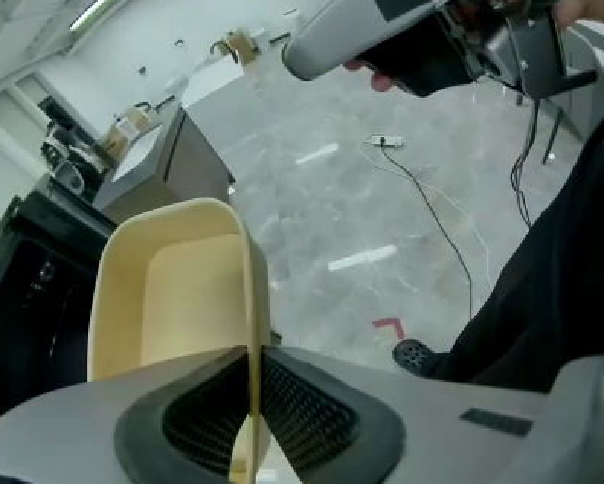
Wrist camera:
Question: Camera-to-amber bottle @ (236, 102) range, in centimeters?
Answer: There isn't an amber bottle in this view.

Question: Relative to the camera, is the surface at (144, 100) nearer than the surface at (138, 182)? Yes or no?
Answer: No.

